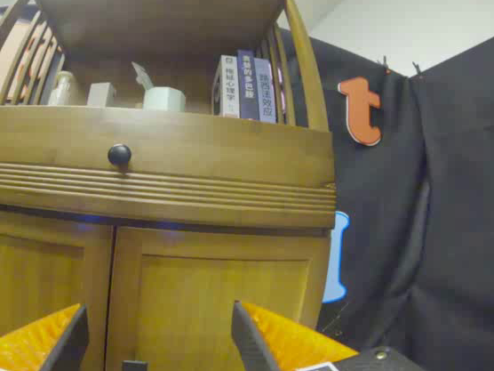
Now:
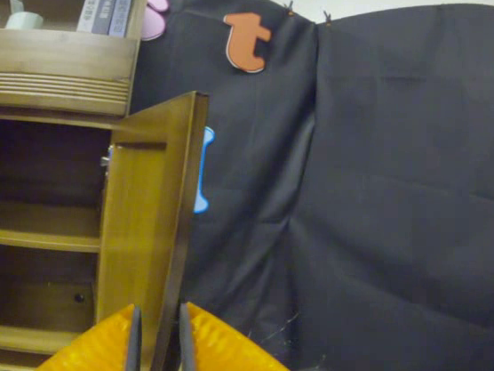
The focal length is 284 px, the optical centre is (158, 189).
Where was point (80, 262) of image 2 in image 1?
hidden
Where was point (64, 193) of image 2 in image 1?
hidden
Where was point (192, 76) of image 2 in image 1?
hidden
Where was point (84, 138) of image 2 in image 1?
hidden
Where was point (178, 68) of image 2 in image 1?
hidden
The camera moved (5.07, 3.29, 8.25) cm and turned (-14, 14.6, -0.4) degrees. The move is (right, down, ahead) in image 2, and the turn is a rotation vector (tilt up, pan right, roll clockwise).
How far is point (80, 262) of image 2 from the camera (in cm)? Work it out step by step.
Same point in image 1: hidden, so can't triangulate
Estimated depth ≈ 74.2 cm
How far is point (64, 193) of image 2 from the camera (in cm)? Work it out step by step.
Same point in image 1: hidden, so can't triangulate
Estimated depth ≈ 67.5 cm
